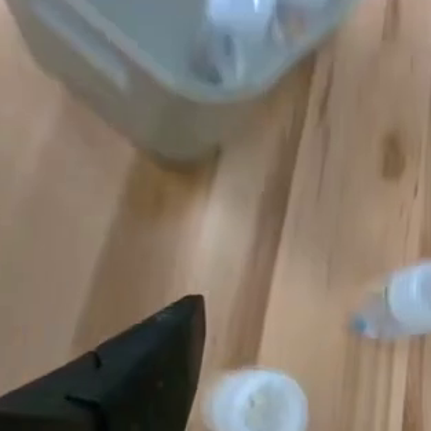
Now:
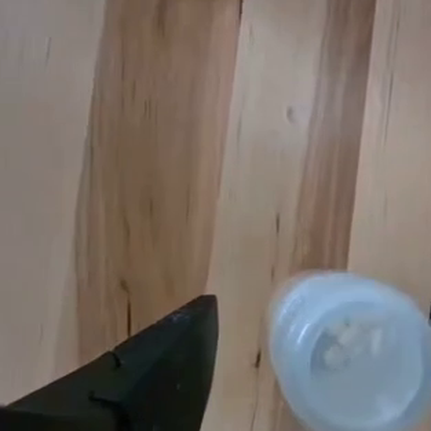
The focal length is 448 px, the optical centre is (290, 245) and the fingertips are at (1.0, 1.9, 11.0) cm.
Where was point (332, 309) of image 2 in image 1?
[253, 385]
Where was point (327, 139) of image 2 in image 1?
[251, 284]
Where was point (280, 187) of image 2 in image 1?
[217, 316]
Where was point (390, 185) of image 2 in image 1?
[286, 318]
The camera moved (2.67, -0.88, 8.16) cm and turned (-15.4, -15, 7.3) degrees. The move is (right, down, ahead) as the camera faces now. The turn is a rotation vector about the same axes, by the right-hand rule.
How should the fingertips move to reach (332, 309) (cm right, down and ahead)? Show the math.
In image 1: (253, 385)
Lens distortion: small
Without the rotation = (253, 385) rotated by (15.4, 15, -7.3) degrees = (381, 257)
Shift in y = 257 - 309 = -52 px
Pixels from centre = 257 - 245 = 12 px
Depth = (focal length · move down - pixels from centre · move ahead) / shift = (448 · (-0.88) - 12 · 8.16) / (-52) = (-394.24 - 97.92) / (-52) = -492.16 / (-52) = 9.5 cm
Right of the camera = (x - centre x) · depth / focal length = (332 - 290) · 9.5 / 448 = 0.9 cm
Down from the camera = (y - centre y) · depth / focal length = (309 - 245) · 9.5 / 448 = 1.4 cm
From the fingertips = (right, down, depth) - fingertips = (0.9, 1.4, 9.5) - (1.0, 1.9, 11.0) = (-0.1, -0.5, -1.5) cm
Between the fingers? maybe
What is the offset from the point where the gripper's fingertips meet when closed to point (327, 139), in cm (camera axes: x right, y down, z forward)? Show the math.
In image 1: (251, 284)
Lens distortion: small
Without the rotation = (251, 284) rotated by (15.4, 15, -7.3) degrees = (367, 159)
Shift in x = 367 - 327 = 40 px
Pixels from centre = 367 - 290 = 77 px
Depth = (focal length · move right - pixels from centre · move ahead) / shift = (448 · 2.67 - 77 · 8.16) / 40 = (1196.16 - 628.32) / 40 = 567.84 / 40 = 14.2 cm
Right of the camera = (x - centre x) · depth / focal length = (327 - 290) · 14.2 / 448 = 1.2 cm
Down from the camera = (y - centre y) · depth / focal length = (139 - 245) · 14.2 / 448 = -3.4 cm
From the fingertips = (right, down, depth) - fingertips = (1.2, -3.4, 14.2) - (1.0, 1.9, 11.0) = (0.2, -5.3, 3.2) cm
Between the fingers? no
